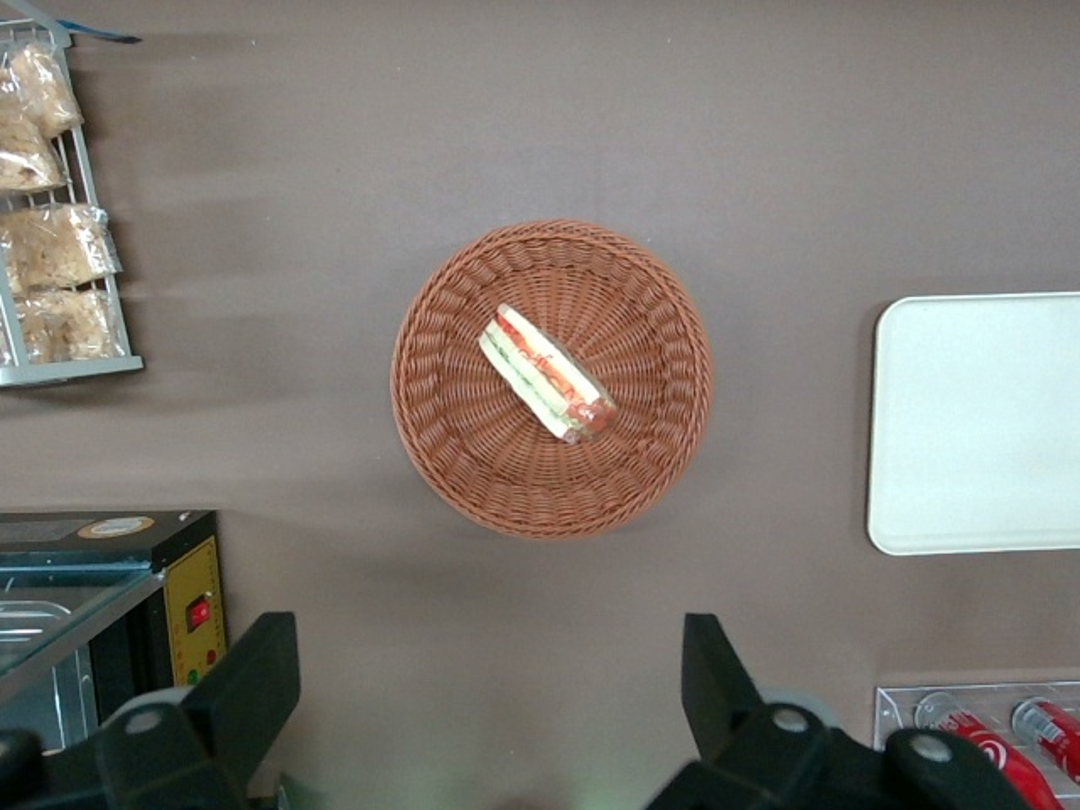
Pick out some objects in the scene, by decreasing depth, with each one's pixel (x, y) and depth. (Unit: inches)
red soda can: [942, 711], 26.9 in
white rectangular tray: [976, 437], 25.0 in
round wicker basket: [606, 297], 23.5 in
packaged bread: [54, 324], 21.7 in
packaged bread: [567, 400], 21.6 in
packaged bread: [51, 245], 21.4 in
packaged bread: [48, 98], 20.8 in
black toaster oven: [100, 611], 18.6 in

